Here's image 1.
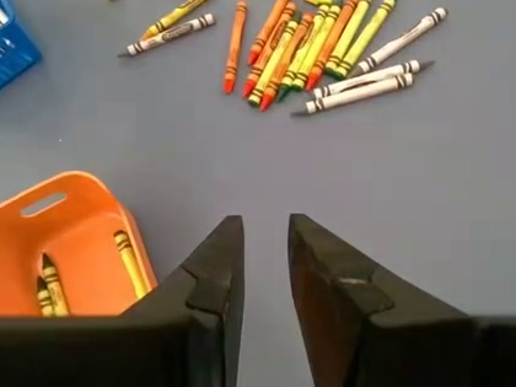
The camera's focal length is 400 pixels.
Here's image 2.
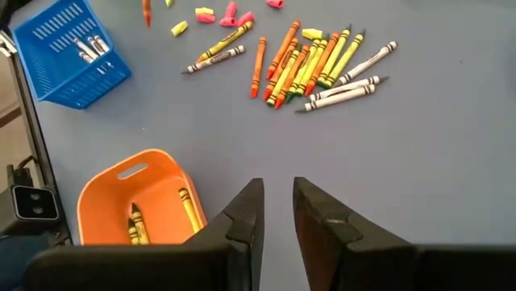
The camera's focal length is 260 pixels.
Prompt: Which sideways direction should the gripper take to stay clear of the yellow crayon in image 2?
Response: left

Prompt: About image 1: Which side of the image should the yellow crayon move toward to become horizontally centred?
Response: left

